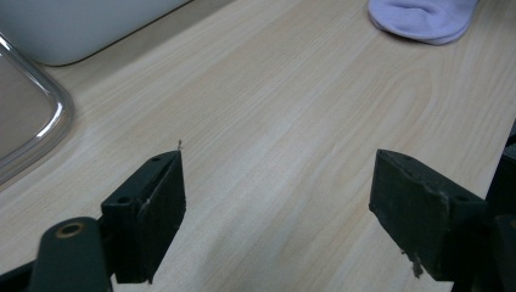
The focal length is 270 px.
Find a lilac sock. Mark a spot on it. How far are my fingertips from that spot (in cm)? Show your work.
Where the fingertips would meet: pixel (280, 163), depth ≈ 11.4 cm
Lilac sock: pixel (431, 21), depth ≈ 22.8 cm
Ahead = object depth − fingertip depth = 22.8 − 11.4 = 11.4 cm
Right of the fingertips ≈ 14.1 cm
Down from the fingertips ≈ -11.6 cm
Total distance = √(ahead² + right² + down²) = √(11.4² + 14.1² + (-11.6)²) = 21.5 cm
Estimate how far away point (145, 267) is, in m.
0.07
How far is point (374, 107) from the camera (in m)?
0.18
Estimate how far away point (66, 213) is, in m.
0.14
